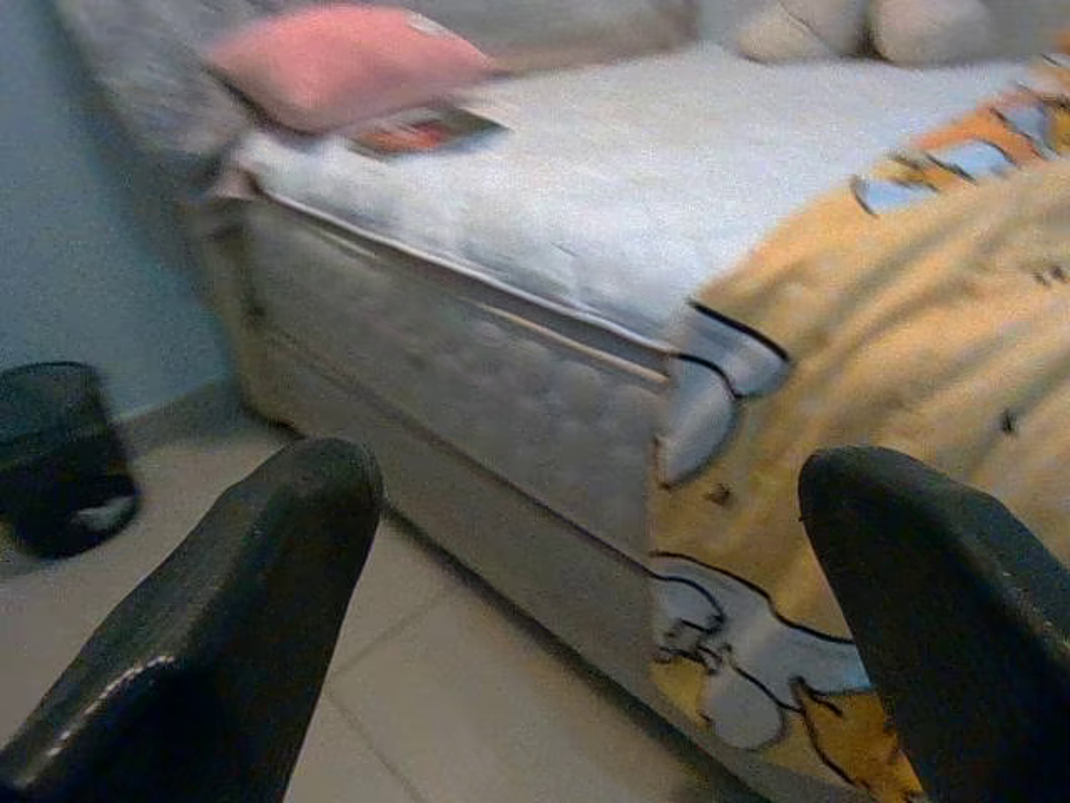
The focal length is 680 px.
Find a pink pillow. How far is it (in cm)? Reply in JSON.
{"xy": [321, 67], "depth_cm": 96.8}
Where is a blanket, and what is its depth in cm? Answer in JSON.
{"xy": [900, 317], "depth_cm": 47.6}
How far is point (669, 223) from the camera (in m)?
0.66
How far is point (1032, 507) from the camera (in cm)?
41.0
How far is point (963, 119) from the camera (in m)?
0.77
